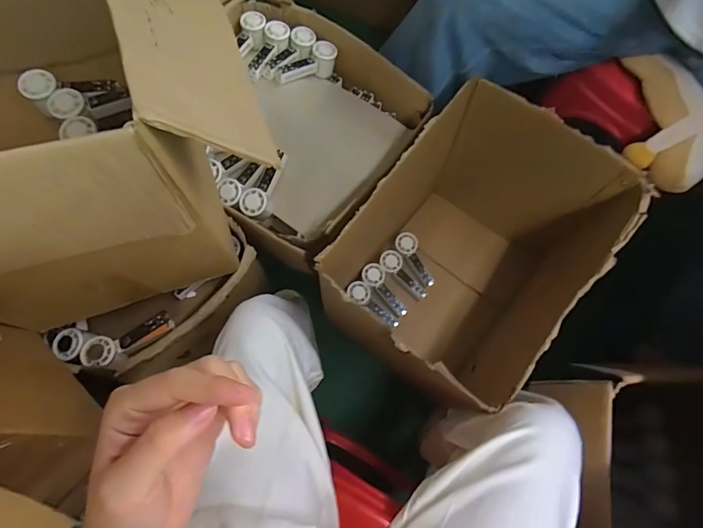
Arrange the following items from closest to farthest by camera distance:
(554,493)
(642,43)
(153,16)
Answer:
(153,16) → (554,493) → (642,43)

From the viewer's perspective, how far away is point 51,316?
0.689 m

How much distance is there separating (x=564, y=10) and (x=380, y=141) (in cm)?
41.2

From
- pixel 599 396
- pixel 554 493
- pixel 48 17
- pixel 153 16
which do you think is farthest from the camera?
pixel 48 17

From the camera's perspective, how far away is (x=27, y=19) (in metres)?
0.799

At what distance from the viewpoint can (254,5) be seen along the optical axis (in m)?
0.957

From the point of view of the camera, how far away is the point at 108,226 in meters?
0.438

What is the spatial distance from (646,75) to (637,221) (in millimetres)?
277

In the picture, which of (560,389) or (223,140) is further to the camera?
(560,389)

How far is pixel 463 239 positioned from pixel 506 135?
0.305 meters

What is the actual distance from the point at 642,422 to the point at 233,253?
962 millimetres

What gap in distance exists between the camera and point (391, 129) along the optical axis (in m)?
0.939

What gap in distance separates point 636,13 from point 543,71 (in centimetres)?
16.1

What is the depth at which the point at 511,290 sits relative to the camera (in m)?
1.025

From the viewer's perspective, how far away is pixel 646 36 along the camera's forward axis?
721mm

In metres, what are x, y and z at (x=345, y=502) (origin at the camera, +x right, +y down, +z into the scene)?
(-0.009, 0.317, 0.528)

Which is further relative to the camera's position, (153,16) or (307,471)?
(307,471)

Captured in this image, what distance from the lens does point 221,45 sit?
0.484 meters

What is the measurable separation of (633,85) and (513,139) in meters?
0.213

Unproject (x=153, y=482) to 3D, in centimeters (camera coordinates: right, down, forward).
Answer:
(-8.7, 9.6, 17.2)

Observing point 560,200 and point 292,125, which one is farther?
point 292,125

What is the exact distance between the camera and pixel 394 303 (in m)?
1.024

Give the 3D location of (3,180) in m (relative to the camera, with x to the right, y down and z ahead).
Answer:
(-0.288, -0.069, 0.329)
